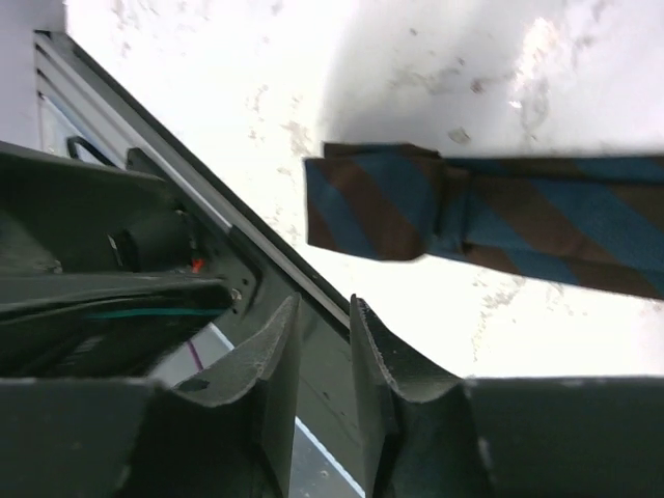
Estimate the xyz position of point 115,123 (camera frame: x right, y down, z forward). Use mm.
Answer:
(-224, -132, 422)

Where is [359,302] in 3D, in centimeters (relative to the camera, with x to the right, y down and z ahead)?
(1.0, 1.8, 13.8)

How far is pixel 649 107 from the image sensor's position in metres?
0.161

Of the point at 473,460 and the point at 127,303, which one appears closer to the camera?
the point at 473,460

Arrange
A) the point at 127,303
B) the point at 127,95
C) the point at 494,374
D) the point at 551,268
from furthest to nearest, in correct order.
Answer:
the point at 127,95
the point at 494,374
the point at 551,268
the point at 127,303

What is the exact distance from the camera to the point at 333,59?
24.2cm

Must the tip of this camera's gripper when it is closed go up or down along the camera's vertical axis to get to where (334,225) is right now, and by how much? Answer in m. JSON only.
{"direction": "up", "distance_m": 0.034}

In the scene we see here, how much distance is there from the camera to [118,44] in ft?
1.227

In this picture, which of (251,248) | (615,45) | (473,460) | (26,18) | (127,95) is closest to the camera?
(473,460)

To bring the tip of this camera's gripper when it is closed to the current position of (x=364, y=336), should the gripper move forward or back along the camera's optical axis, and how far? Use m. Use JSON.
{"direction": "back", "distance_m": 0.045}

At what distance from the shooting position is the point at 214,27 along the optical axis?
0.961 ft

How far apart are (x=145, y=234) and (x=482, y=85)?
274 millimetres

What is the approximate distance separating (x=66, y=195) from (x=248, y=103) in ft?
0.554

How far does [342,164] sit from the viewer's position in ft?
0.669

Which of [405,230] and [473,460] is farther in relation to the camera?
[405,230]

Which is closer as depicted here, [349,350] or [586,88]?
[586,88]

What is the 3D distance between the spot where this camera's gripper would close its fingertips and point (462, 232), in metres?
0.097

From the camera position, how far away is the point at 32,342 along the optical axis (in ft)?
0.316

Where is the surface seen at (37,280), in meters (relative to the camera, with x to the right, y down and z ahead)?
(-0.070, 0.007, 0.097)

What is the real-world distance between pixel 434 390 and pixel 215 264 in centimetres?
32.6

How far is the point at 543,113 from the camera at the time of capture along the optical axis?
0.184 metres

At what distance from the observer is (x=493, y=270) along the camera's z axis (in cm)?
21.5

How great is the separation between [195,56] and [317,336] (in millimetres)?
241

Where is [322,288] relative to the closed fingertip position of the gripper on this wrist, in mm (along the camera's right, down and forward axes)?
(-4, 9, 163)

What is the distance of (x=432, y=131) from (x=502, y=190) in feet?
0.167

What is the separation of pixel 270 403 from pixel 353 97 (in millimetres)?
208

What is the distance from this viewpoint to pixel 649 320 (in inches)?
7.23
